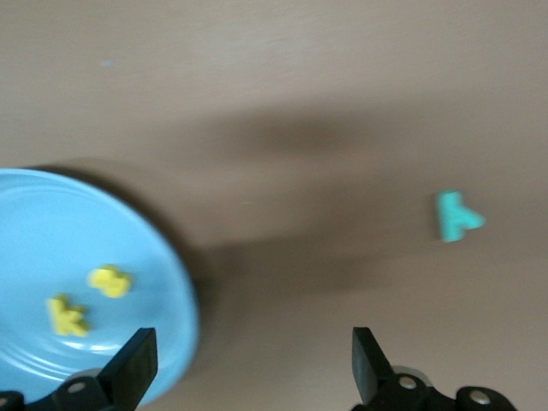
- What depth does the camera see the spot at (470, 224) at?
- 0.217 m
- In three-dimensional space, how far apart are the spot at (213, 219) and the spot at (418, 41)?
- 0.165 m
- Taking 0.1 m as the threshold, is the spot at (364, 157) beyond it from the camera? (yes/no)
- yes
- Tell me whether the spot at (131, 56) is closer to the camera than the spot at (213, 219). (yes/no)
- yes
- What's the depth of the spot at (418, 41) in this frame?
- 0.186 m
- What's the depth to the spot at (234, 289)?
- 0.245 m
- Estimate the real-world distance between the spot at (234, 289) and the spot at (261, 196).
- 0.075 m
